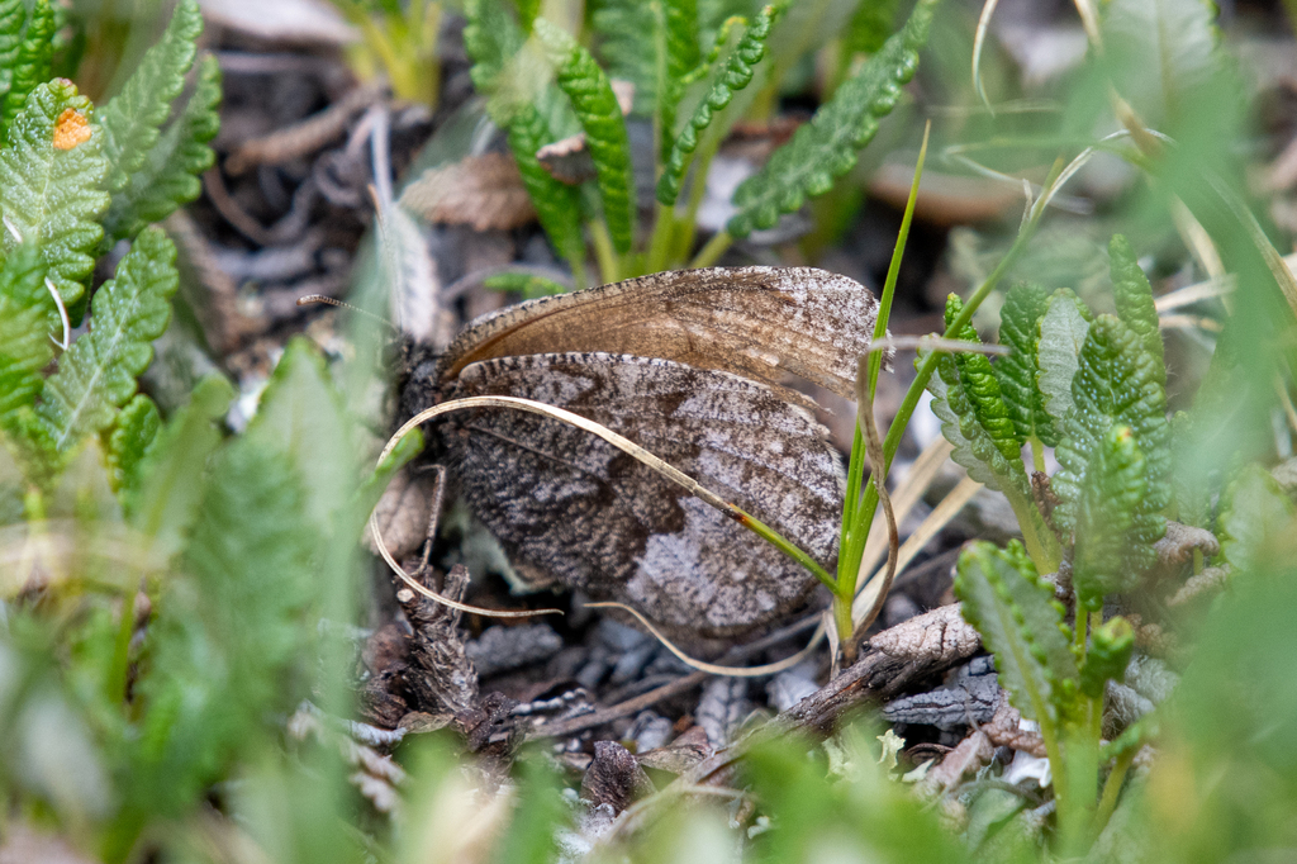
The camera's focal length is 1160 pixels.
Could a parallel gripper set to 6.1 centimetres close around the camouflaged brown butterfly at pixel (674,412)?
yes
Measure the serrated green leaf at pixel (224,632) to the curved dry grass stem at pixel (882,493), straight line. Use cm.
3.8
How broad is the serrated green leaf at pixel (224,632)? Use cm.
0.8
